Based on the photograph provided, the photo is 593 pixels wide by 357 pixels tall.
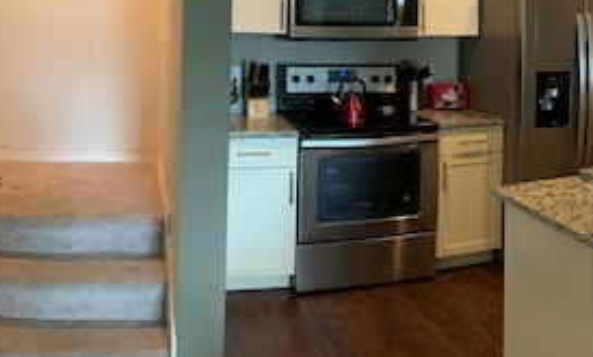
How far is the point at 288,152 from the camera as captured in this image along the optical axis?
4415mm

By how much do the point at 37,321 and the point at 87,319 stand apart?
184mm

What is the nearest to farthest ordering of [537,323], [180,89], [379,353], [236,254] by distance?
[537,323]
[180,89]
[379,353]
[236,254]

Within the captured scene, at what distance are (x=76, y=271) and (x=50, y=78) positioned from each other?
1627 mm

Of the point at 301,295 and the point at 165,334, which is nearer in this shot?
the point at 165,334

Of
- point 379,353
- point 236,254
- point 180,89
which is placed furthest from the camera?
point 236,254

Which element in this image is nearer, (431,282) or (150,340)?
(150,340)

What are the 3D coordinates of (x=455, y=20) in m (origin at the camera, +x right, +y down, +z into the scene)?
(0.93, -0.93, 5.03)

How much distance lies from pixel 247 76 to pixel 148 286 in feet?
5.64

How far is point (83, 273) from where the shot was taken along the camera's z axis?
12.0ft

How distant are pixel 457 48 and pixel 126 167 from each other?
2123 millimetres

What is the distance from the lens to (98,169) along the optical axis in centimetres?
481

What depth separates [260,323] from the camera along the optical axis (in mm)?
4103

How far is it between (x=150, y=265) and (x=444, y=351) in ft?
4.24

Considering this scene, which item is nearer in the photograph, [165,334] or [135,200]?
[165,334]

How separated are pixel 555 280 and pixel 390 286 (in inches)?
87.4

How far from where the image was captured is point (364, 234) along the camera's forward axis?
15.0ft

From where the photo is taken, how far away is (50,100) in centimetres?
497

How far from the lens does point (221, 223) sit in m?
3.11

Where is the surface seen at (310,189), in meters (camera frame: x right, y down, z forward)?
(0.08, 0.06, 4.46)

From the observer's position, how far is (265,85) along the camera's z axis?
4.81 meters

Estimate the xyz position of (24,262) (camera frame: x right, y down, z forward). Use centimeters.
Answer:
(-110, 35, 375)

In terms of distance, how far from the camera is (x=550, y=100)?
478 centimetres
